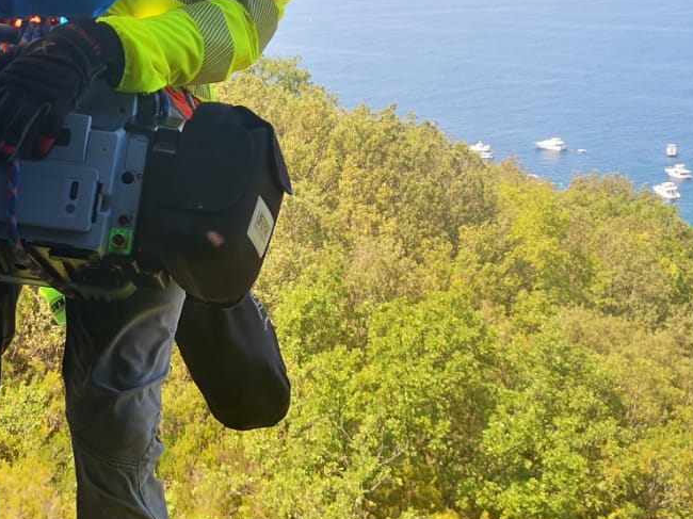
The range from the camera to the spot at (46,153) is 1.71 m.
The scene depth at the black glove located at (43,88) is 1.69 m.
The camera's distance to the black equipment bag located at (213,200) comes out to 1.68 m.
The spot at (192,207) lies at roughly 1.69 m from the camera.
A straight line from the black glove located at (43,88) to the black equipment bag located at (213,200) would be 0.23 m long.
